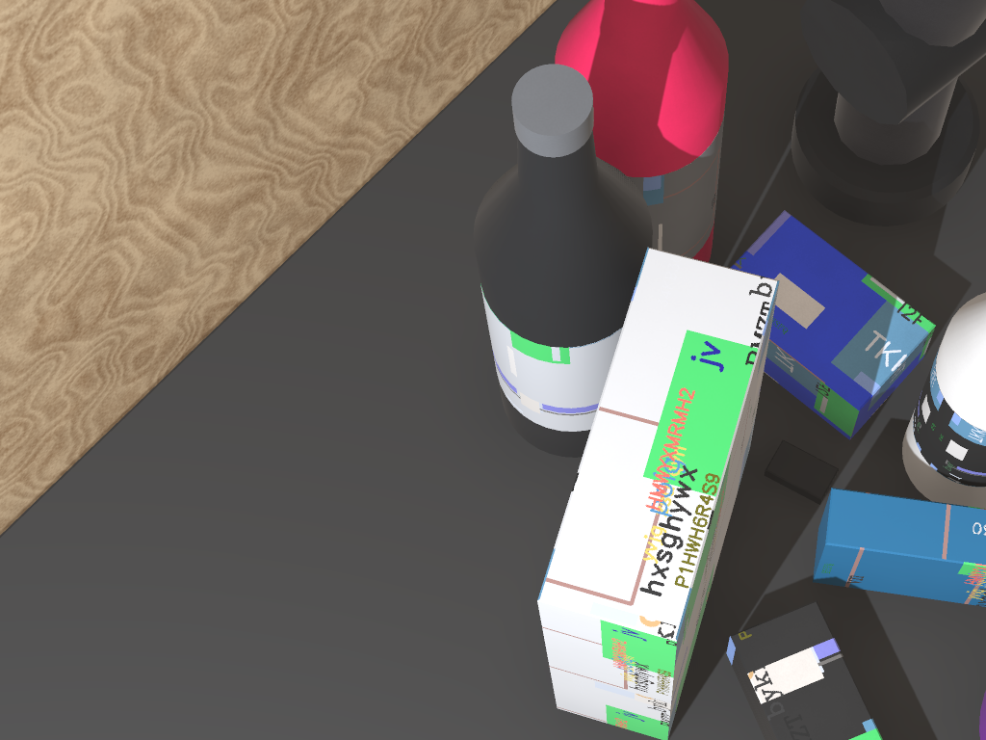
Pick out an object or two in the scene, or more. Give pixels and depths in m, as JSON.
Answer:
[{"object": "bottle", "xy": [557, 262], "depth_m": 0.781}]

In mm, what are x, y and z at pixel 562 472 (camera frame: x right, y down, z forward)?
(35, 52, 973)

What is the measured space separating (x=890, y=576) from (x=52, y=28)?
19.63 inches

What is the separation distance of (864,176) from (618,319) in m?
0.221

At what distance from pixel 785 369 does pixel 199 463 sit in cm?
30.1

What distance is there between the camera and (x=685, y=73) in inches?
31.92

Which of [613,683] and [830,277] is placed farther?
[830,277]

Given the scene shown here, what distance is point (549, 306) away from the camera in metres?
0.799

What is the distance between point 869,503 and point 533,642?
0.178 meters

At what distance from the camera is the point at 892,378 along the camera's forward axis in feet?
3.088

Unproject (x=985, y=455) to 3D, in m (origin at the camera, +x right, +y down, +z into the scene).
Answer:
(0.223, 0.039, 0.872)

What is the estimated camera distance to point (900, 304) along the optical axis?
3.101ft

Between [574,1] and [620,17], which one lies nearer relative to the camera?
[620,17]

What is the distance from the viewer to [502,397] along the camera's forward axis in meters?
0.973

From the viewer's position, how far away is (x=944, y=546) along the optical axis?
876 mm

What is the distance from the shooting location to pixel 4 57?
0.966 m

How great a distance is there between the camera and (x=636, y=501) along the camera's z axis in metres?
0.746
